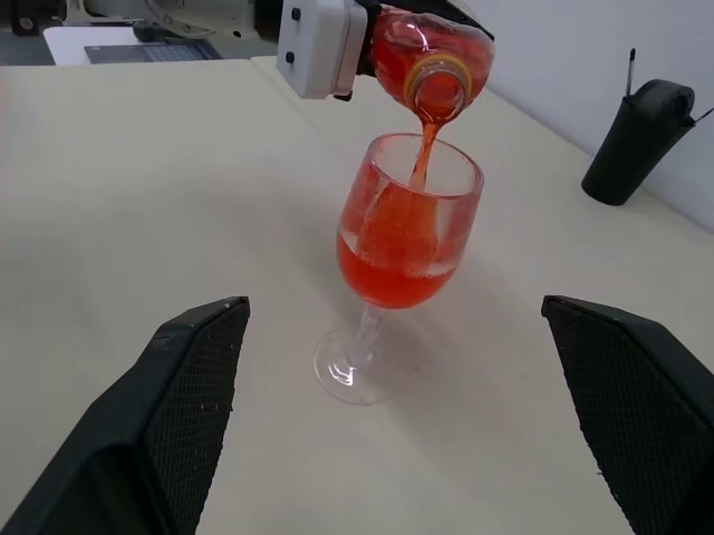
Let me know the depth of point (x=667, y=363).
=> About 6.7 cm.
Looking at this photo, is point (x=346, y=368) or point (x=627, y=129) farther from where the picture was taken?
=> Farther: point (x=627, y=129)
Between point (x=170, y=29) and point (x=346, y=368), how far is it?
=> About 24.8 cm, straight-line.
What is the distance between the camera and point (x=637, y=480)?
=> Maybe 7.1 cm.
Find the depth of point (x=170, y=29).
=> Roughly 26.4 cm from the viewpoint.
